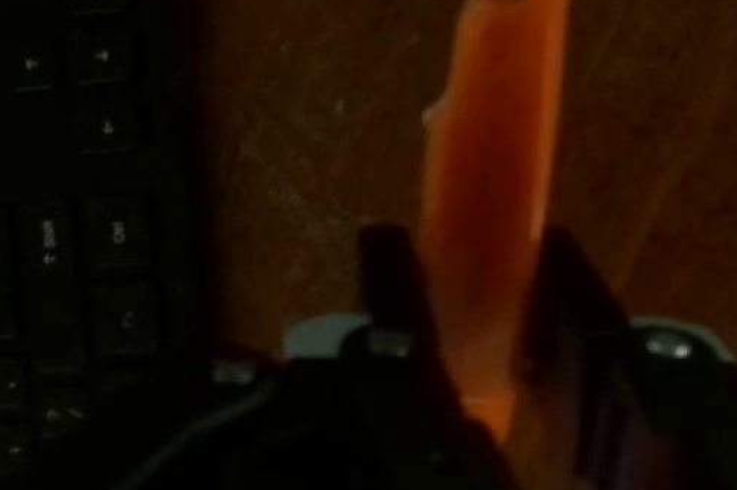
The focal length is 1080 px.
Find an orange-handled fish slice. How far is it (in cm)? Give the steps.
Position in the image: (495, 112)
Opposite edges: (428, 148), (552, 163)
Apparent size = √((552 - 428)² + (163 - 148)²) = 125 px
Actual size ≈ 1.8 cm
Distance = focal length × actual size / apparent size = 1080 × 1.8 / 125 = 15.6 cm
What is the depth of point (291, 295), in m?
0.306
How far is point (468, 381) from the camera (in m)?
0.161
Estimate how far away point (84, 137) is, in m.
0.300
